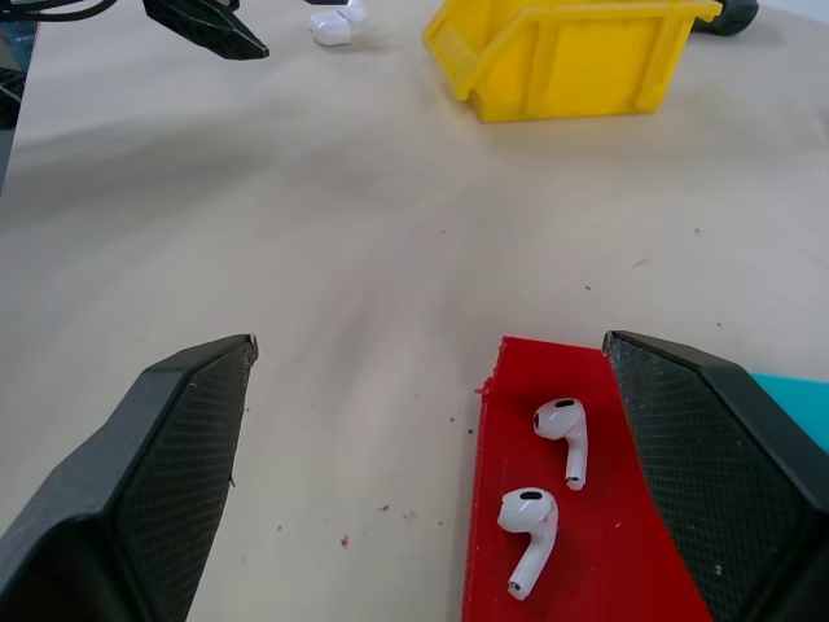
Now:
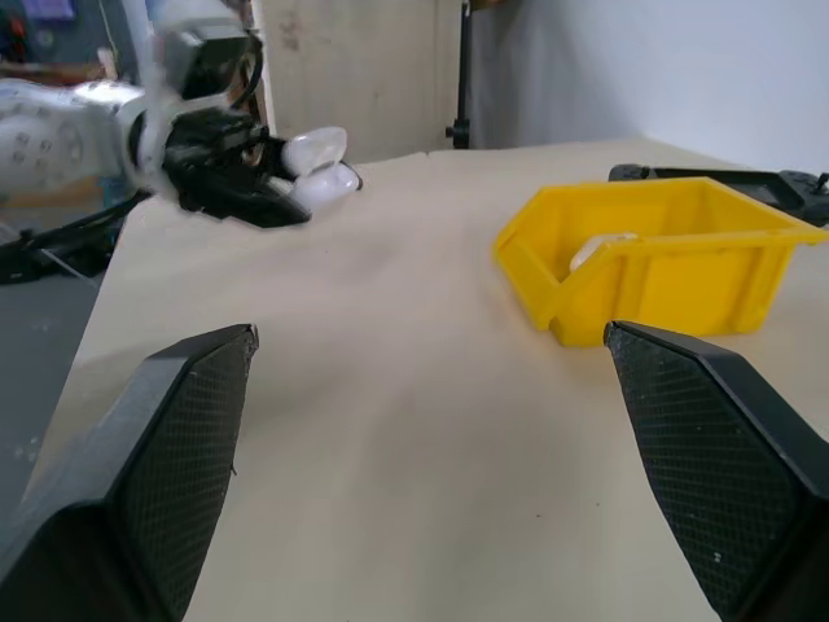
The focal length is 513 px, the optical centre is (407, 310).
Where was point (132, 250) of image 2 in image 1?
[50, 47]
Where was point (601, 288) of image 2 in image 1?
[516, 59]
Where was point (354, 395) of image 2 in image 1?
[290, 160]
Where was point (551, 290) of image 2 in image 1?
[470, 63]
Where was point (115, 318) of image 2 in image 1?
[47, 104]
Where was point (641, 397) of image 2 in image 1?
on the gripper
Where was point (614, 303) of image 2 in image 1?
[527, 77]
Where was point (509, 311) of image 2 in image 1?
[436, 96]
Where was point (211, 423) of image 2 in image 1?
on the gripper
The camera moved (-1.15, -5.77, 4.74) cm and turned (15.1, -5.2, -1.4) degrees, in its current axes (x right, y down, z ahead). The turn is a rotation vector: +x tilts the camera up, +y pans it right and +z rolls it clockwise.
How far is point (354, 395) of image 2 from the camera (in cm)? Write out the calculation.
In image 1: (290, 160)
Lens distortion: small
With the camera's turn undone = (290, 160) rotated by (-15.1, 5.2, 1.4) degrees = (344, 298)
Disparity in y = 298 - 395 = -97 px
Pixels from centre = 298 - 310 = -12 px
Depth = (focal length × move down - pixels from centre × move ahead) / disparity = (513 × (-5.77) - (-12) × 4.74) / (-97) = (-2960.01 - (-56.88)) / (-97) = -2903.13 / (-97) = 29.9 cm
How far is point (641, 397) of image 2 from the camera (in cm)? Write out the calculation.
In image 1: it moves with the camera, so can't triangulate
Depth ≈ 9.0 cm
